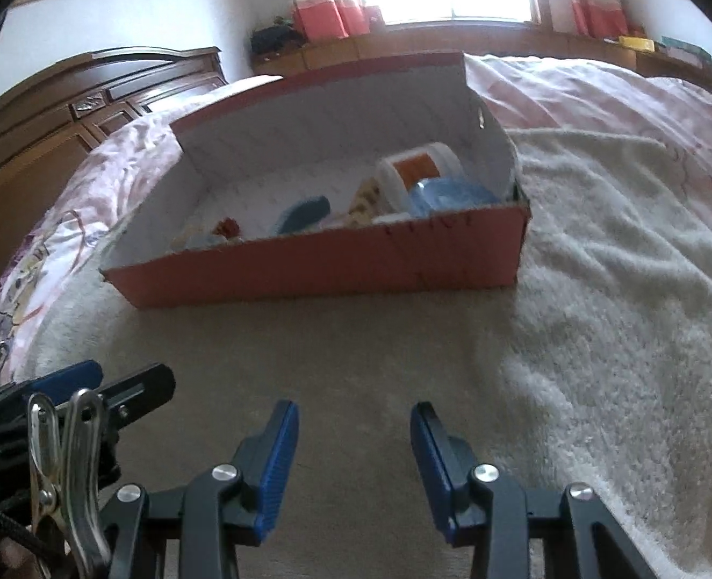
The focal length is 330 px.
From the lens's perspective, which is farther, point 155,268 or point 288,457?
point 155,268

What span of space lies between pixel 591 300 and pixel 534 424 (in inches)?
3.04

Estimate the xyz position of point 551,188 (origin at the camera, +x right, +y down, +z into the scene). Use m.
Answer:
(0.143, -0.078, 0.204)

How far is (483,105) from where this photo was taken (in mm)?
195

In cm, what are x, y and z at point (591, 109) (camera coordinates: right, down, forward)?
(27.4, -22.2, 27.0)

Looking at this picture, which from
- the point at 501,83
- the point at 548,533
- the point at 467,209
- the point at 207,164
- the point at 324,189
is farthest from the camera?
the point at 501,83

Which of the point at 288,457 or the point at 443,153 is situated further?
the point at 443,153

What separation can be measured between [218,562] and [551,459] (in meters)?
0.122

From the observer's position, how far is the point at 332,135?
27.1 cm

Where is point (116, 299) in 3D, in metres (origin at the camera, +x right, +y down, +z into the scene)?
(-0.221, 0.003, 0.246)

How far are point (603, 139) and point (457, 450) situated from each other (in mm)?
323

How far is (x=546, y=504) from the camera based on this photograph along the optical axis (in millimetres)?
60

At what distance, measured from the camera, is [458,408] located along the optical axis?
12.7cm

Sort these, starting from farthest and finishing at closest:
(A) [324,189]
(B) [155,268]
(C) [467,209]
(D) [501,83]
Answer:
(D) [501,83] > (A) [324,189] > (B) [155,268] > (C) [467,209]

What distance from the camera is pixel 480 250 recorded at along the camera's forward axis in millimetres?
144

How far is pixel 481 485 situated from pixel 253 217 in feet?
0.805

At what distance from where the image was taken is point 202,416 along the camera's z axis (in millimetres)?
151

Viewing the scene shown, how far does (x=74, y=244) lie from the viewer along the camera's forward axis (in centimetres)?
40.2

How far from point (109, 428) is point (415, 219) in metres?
0.141

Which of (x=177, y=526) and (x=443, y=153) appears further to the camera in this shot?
(x=443, y=153)

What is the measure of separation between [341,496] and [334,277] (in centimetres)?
10.4

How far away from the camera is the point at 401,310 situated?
16.5cm

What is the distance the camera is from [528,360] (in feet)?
0.434
